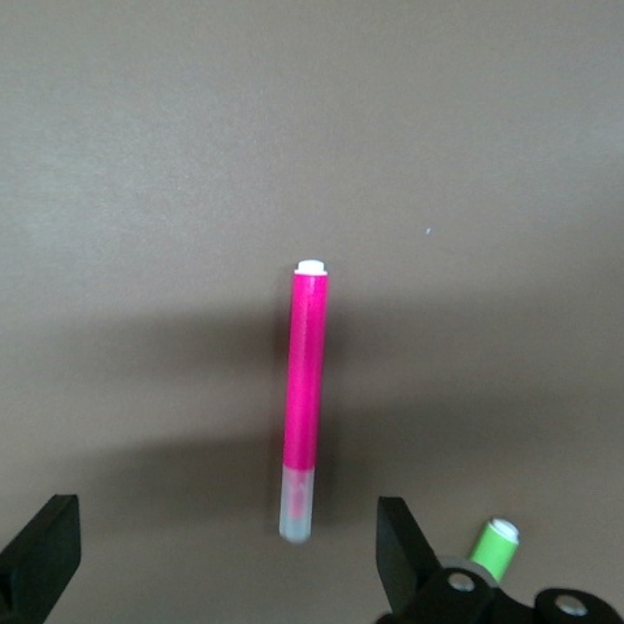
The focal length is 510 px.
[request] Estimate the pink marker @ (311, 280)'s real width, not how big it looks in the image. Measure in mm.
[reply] 15
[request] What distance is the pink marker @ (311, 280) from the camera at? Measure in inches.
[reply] 8.7
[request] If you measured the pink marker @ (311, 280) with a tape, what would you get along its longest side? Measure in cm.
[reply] 13.8
